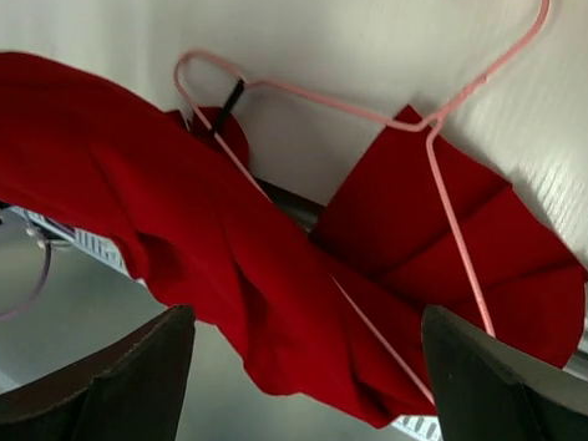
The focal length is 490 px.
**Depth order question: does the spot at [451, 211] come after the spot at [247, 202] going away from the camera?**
yep

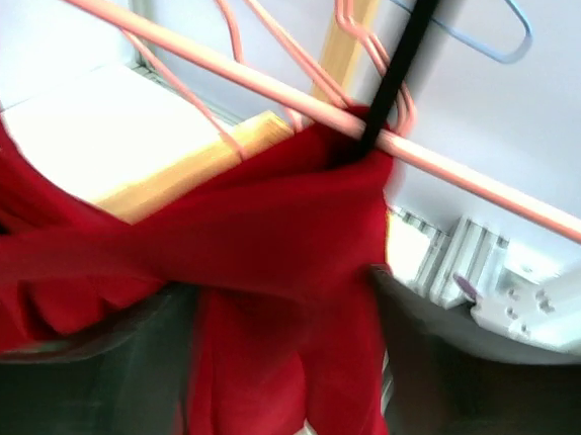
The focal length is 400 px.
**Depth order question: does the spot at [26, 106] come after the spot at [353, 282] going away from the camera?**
yep

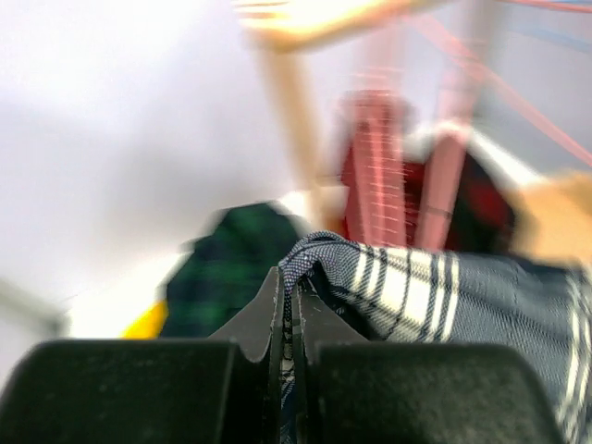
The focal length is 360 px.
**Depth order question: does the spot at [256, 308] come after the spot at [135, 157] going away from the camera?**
nope

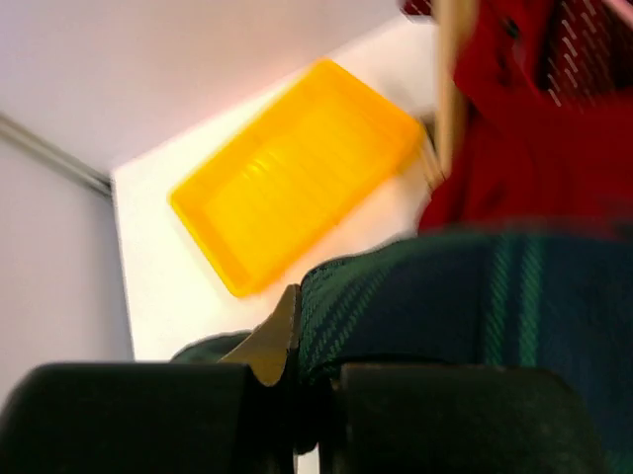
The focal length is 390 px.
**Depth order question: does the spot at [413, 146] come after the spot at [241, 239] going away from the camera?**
nope

